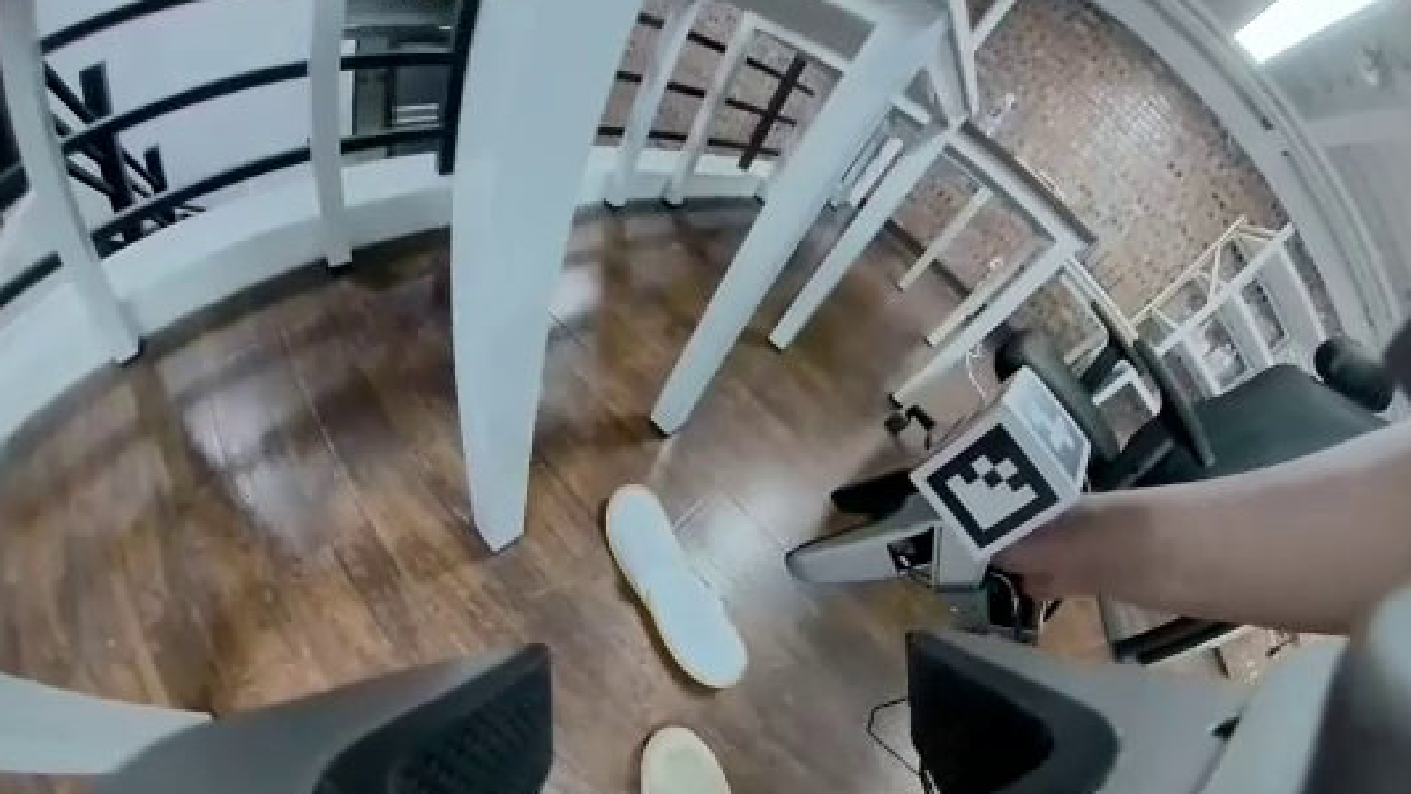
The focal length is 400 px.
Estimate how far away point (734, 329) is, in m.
0.61
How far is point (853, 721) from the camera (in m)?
0.64
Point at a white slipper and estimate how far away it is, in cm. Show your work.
Location: (689, 615)
Endpoints: (615, 494), (730, 684)
Size in the image = √((730 − 615)² + (684 − 494)²) = 222 px
Real size ≈ 35.8 cm
Depth = focal length × real size / size in the image = 400 × 35.8 / 222 = 64.5 cm
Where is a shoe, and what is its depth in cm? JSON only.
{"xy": [681, 784], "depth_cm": 44.9}
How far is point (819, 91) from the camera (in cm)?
154.8
